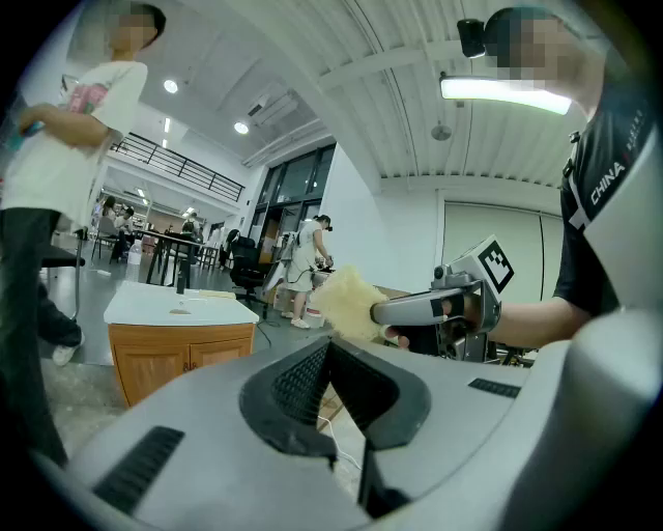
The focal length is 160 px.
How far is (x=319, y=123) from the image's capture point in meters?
3.474

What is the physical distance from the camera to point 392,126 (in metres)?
1.469

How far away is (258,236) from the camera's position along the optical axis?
4.948m

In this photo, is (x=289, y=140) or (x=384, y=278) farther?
(x=289, y=140)

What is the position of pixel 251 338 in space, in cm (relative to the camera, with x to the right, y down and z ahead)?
(-37.8, 36.9, 66.1)

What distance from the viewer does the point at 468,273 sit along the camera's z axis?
6.03 inches

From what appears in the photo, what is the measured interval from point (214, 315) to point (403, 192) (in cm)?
295.3

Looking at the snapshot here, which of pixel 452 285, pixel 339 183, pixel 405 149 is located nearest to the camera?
pixel 452 285

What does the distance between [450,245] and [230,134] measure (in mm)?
7128

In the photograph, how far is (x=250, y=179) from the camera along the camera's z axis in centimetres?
561.0

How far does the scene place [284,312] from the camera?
2.193 metres

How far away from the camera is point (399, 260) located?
2.332m

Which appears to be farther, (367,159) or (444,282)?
(367,159)

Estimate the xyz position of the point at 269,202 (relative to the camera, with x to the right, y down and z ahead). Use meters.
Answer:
(-2.024, -2.011, 4.902)

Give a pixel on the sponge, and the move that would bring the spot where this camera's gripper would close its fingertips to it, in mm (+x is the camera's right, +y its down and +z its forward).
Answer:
[347,302], offset (13, -6, 68)

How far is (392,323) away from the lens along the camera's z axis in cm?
16.0

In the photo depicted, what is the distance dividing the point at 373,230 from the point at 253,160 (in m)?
5.800

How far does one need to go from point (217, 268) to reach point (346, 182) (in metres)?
4.864
